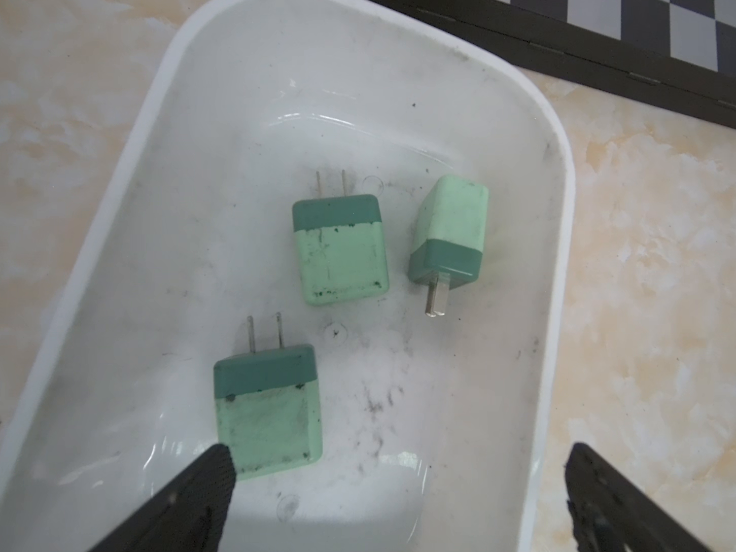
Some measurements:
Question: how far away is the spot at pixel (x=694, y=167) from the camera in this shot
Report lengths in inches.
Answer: 9 in

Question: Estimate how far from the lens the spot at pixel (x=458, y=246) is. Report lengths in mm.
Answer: 149 mm

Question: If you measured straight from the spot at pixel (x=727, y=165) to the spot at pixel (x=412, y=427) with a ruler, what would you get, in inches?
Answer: 11 in

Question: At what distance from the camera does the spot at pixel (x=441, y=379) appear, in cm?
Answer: 18 cm

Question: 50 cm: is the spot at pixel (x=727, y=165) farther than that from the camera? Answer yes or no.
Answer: No

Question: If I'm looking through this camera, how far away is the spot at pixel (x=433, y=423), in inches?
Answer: 7 in

